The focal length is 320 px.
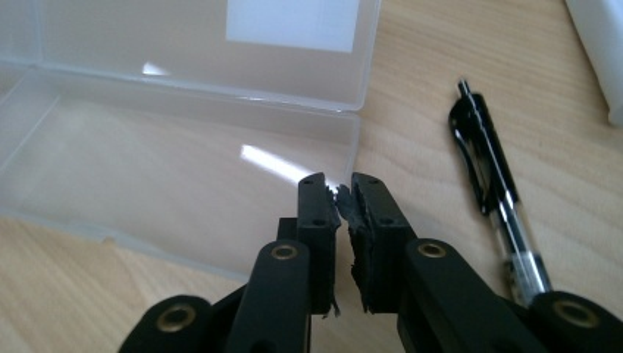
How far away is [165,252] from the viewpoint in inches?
5.30

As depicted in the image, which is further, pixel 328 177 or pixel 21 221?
pixel 21 221

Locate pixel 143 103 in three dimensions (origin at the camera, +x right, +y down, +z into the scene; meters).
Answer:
(-0.088, -0.038, 0.167)

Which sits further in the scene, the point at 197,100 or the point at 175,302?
the point at 197,100

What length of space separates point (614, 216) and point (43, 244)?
0.24 metres

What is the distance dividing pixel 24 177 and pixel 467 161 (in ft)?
0.69

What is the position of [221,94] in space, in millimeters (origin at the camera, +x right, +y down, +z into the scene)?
(-46, -41, 162)

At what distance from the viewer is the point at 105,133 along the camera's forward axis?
0.16 m

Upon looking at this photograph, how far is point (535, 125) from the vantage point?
135mm

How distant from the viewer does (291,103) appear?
0.15m

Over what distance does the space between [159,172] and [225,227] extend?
0.04 meters

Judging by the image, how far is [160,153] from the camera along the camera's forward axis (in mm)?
154

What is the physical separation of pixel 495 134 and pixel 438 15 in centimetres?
7.8

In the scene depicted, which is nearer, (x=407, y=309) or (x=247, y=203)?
(x=407, y=309)

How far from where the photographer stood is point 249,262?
5.05 inches

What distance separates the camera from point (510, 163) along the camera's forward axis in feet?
0.43

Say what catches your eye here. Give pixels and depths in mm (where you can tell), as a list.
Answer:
- black pen (490, 183): 120 mm
- white label (294, 22)

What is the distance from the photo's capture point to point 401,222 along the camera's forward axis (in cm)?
7.4
